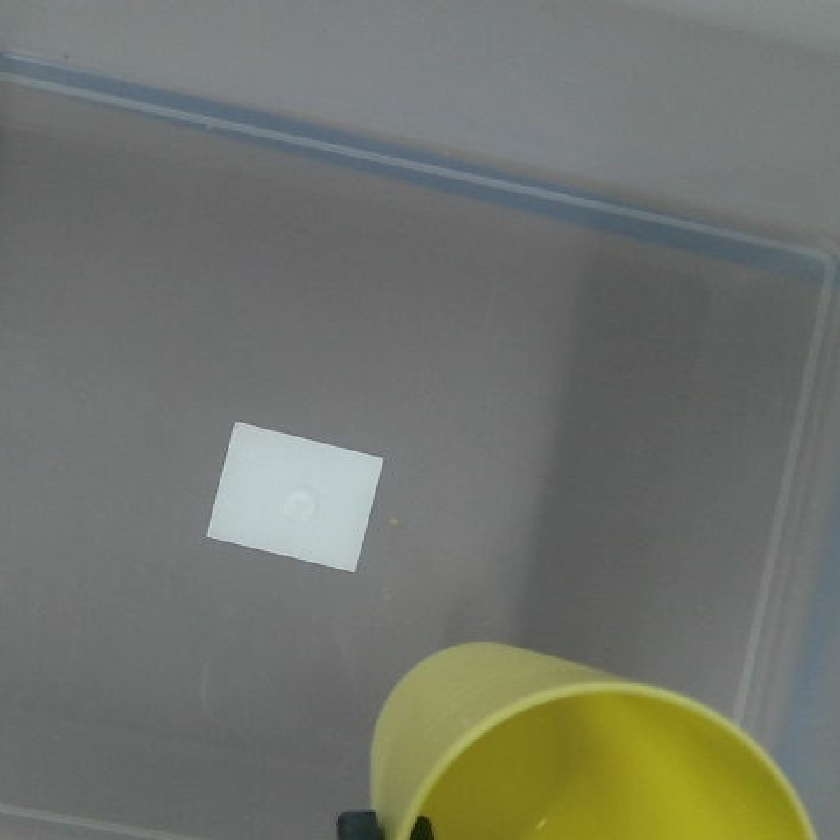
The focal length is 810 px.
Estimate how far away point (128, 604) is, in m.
0.24
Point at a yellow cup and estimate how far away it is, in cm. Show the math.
Pixel: (588, 762)
Opposite edges: (371, 741), (753, 741)
Span in the image = 753 − 371 = 382 px
Physical span ≈ 9.7 cm
Depth = focal length × physical span ÷ span in the image = 810 × 9.7 ÷ 382 = 20.6 cm
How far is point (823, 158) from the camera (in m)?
0.24
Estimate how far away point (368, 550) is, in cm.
24.2
